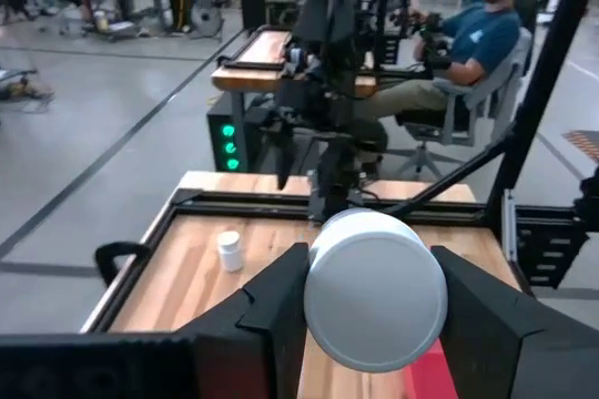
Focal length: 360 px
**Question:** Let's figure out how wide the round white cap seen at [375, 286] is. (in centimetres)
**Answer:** About 3.5 centimetres.

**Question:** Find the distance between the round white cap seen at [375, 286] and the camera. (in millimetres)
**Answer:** Approximately 85 millimetres.

